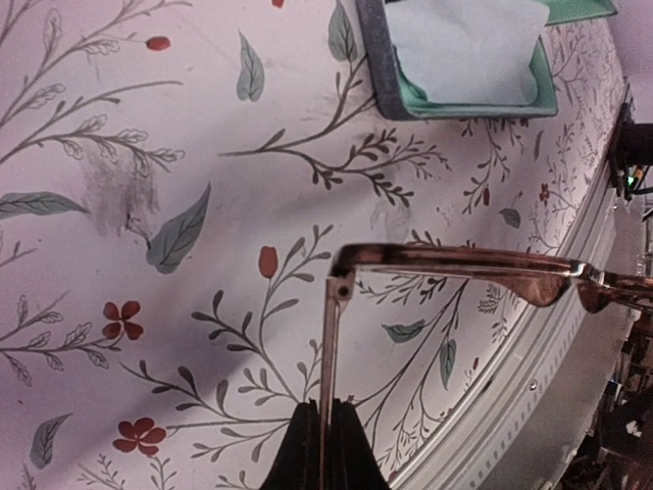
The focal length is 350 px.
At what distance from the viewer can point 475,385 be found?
0.661ft

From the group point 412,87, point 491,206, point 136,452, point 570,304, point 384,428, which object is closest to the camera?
point 136,452

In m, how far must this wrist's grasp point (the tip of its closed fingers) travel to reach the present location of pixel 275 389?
0.039

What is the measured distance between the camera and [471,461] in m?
0.217

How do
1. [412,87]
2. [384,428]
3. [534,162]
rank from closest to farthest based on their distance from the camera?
[412,87], [384,428], [534,162]

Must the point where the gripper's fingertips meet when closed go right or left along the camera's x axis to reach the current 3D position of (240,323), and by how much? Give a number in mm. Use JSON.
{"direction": "left", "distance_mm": 30}

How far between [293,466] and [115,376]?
0.072 meters

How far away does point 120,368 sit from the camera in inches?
3.81

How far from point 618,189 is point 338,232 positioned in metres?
0.448

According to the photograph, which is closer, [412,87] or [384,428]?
[412,87]

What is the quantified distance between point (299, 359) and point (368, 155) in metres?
0.086

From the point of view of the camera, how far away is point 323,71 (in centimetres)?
12.4

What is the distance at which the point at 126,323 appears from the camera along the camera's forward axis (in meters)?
0.097

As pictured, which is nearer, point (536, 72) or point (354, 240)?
point (354, 240)

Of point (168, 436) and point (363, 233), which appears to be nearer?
point (168, 436)

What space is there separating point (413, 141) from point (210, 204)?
9.4 centimetres

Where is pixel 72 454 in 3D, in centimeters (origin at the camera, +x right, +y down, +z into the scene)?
(-9.1, 7.8, 8.7)

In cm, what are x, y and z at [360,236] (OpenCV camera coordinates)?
(1.5, -0.1, 14.0)

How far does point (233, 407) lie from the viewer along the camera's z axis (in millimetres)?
119

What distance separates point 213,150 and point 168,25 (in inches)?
1.87

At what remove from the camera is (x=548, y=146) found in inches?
8.90

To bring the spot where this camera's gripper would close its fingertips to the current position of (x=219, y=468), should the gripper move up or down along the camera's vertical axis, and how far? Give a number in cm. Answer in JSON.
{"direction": "down", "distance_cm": 4.1}

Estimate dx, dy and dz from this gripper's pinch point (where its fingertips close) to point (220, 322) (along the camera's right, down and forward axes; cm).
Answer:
(-3.6, -2.4, 2.0)

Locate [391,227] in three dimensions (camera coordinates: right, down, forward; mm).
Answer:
(29, -6, 148)

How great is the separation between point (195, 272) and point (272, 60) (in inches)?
3.10

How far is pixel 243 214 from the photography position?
0.115 meters

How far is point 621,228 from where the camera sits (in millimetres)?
390
